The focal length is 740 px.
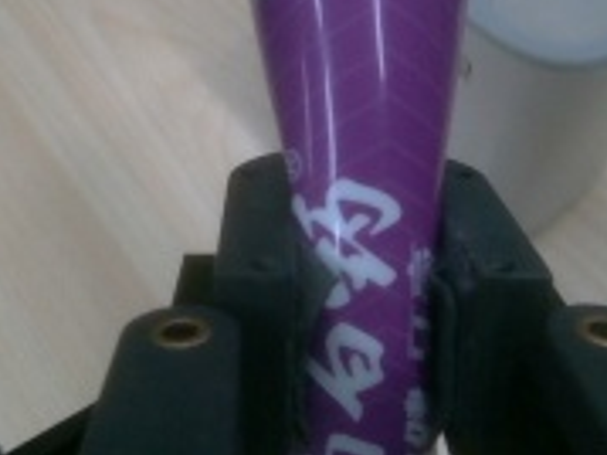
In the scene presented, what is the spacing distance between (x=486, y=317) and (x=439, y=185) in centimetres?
1.7

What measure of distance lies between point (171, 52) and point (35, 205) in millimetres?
88

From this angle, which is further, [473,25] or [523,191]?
[523,191]

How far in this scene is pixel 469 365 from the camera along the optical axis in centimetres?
7.8

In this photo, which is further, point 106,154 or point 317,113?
point 106,154

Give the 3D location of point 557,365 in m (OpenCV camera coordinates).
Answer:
(0.023, 0.012, 0.069)

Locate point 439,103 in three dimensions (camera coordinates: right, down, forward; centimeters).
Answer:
(1.5, -1.4, 8.3)

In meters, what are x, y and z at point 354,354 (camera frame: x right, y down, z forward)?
(0.005, 0.014, 0.082)

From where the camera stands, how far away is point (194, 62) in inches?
12.48

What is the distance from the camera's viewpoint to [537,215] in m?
0.257

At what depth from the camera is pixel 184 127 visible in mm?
304

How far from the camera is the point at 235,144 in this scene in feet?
0.982

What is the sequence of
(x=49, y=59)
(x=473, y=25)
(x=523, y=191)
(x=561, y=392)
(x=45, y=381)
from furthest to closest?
(x=49, y=59) → (x=45, y=381) → (x=523, y=191) → (x=473, y=25) → (x=561, y=392)

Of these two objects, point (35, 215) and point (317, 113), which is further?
point (35, 215)

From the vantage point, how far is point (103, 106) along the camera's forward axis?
310 mm

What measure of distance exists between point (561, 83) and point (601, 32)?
1.54 inches

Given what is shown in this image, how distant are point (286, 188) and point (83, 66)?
0.845 ft

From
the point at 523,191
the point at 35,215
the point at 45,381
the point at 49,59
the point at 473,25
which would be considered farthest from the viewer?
the point at 49,59

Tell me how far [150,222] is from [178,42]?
8.8 centimetres

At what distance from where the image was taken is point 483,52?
18.3 cm

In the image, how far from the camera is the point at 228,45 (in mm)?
320

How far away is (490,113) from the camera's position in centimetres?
20.0

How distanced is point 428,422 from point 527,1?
142 millimetres
